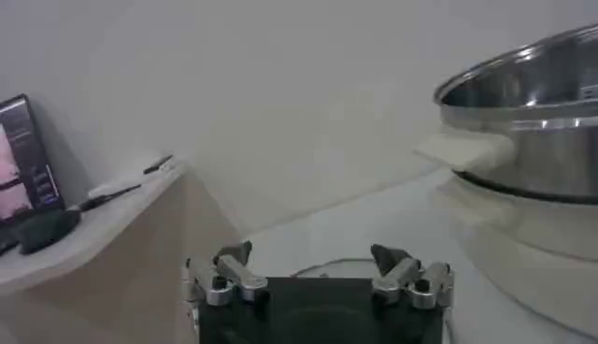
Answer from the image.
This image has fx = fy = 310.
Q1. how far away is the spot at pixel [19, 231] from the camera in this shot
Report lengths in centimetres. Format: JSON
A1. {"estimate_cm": 43.5}

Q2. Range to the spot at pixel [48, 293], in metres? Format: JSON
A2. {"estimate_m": 0.746}

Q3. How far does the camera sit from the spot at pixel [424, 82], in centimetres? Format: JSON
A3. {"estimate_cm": 59.6}

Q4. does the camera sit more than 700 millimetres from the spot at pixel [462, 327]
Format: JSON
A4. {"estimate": false}

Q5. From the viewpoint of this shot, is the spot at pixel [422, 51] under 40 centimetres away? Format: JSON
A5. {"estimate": false}

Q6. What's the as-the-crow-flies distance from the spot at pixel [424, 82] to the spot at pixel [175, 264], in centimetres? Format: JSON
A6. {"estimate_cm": 67.3}

